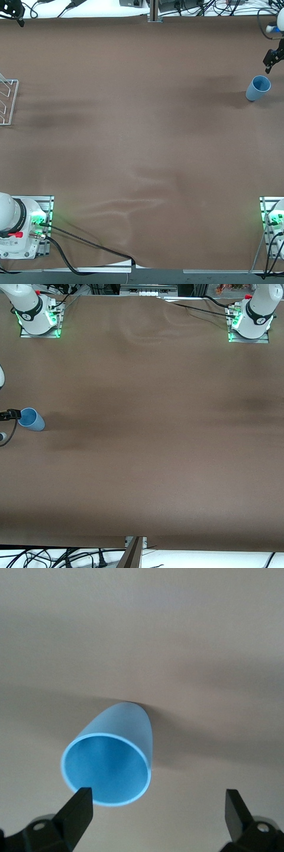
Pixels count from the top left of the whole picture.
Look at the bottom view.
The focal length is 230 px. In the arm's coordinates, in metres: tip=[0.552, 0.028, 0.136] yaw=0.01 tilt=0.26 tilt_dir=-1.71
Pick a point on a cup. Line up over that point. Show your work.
Cup: pixel (108, 756)
Where the gripper would land: (170, 719)
Error right in the image ~ -0.070 m
Error up in the image ~ -0.030 m
Image right, in the arm's axes = (cos(yaw), sin(yaw)) = (cos(0.01), sin(0.01)) = (1.000, 0.010)
Image up, in the arm's axes = (-sin(yaw), cos(yaw)) = (-0.010, 1.000)
Move = error right * image right + error up * image up = -0.070 * (1.000, 0.010) + (-0.030) * (-0.010, 1.000) = (-0.070, -0.031) m
New position = tip + move = (0.552, 0.028) + (-0.070, -0.031) = (0.482, -0.003) m
Length of the move = sqrt((-0.070)**2 + (-0.031)**2) = 0.077 m
Lined up before the move (within 0.02 m)? 0.077 >= 0.02, so no
